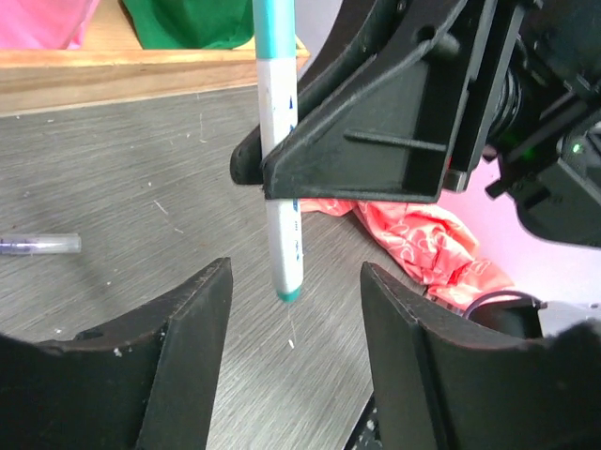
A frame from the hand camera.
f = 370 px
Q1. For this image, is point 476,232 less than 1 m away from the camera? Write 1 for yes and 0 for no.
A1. 1

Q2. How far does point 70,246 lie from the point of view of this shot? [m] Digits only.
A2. 0.25

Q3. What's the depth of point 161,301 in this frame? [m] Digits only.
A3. 0.10

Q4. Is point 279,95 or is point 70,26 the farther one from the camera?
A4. point 70,26

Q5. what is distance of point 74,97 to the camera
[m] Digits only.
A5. 0.31

